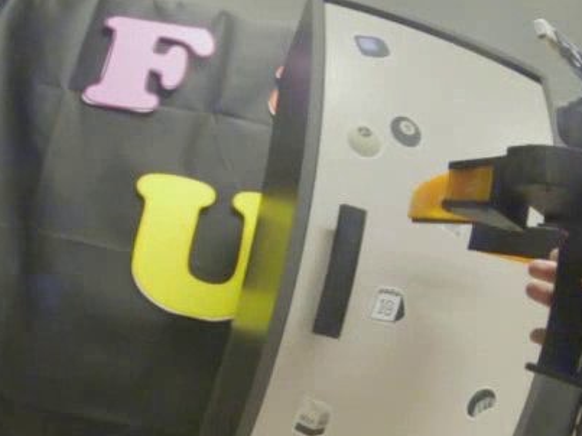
Depth order question: does the spot at pixel [374, 328] come after the spot at pixel [100, 286] going away from the camera?
a) Yes
b) No
b) No
Can you tell how far the spot at pixel [135, 237] is from the camera?
a) 197.3 cm
b) 103.0 cm
b) 103.0 cm
Could you estimate how far the spot at pixel [269, 22] is from the camera?
a) 307.0 cm
b) 671.2 cm
c) 140.4 cm
c) 140.4 cm
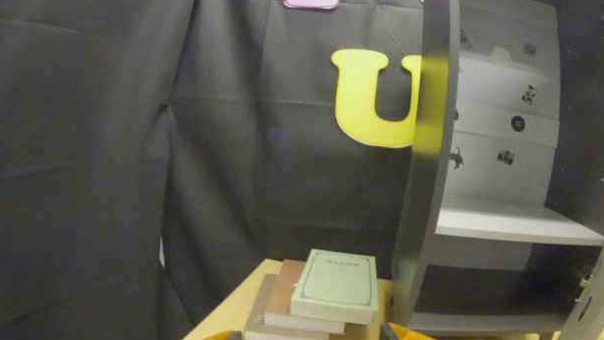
Depth order question: does the spot at pixel [106, 143] come after the spot at pixel [314, 5] going away from the camera?
a) No
b) Yes
a) No
Can you tell how far the spot at pixel [130, 98] is from the camera?
a) 88.5 cm
b) 186.0 cm
a) 88.5 cm
Could you estimate how far the spot at pixel [134, 285] is from the camera?
a) 437.8 cm
b) 962.7 cm
c) 199.1 cm
d) 90.6 cm
d) 90.6 cm
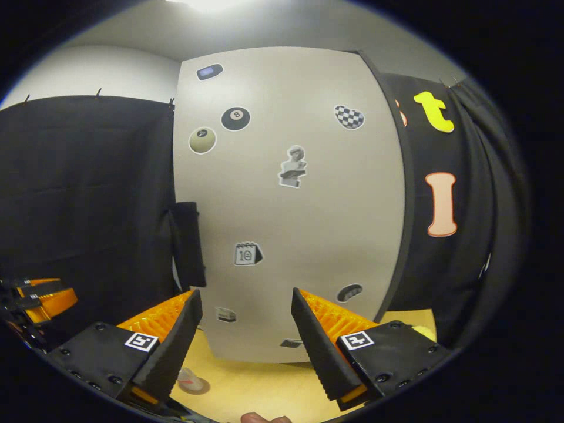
Depth order question: does the spot at pixel [336, 181] come after the spot at pixel [154, 346] going away from the camera?
a) Yes
b) No
a) Yes
Can you tell how far the spot at pixel [151, 333] is from the camera?
a) 11.0 cm
b) 6.0 cm
b) 6.0 cm
Could you estimate how far the spot at pixel [350, 110] is from the camera?
a) 12.6 cm
b) 23.8 cm
c) 44.7 cm
b) 23.8 cm
